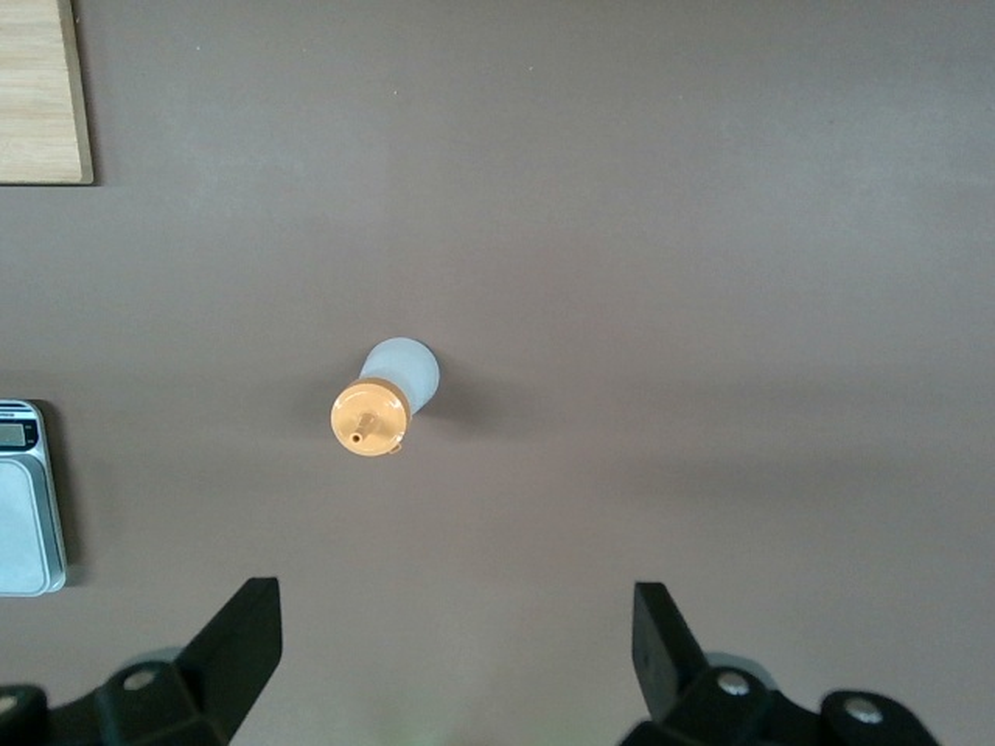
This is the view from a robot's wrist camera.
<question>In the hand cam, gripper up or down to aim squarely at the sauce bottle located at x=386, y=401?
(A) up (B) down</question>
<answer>A</answer>
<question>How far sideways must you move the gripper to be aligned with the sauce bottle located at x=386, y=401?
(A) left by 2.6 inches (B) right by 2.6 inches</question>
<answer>A</answer>
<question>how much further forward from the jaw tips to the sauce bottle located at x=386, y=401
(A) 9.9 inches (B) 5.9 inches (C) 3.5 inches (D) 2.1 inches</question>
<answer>A</answer>
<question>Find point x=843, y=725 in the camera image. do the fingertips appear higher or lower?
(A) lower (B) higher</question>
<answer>B</answer>
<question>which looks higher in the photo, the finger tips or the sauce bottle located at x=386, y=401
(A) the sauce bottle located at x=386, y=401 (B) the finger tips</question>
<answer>A</answer>
